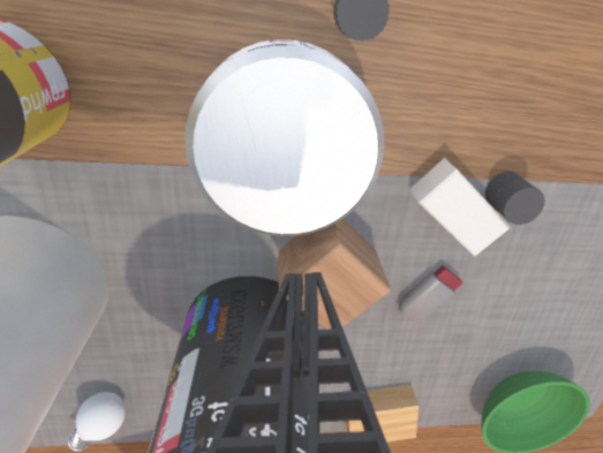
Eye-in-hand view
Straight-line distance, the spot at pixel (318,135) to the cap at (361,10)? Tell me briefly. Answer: Best guess: 5.5 cm.
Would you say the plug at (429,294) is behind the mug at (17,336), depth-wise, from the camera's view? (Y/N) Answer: Y
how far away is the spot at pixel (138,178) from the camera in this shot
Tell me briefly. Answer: Around 20.7 cm.
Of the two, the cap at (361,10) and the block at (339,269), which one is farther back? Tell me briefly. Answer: The block is further away.
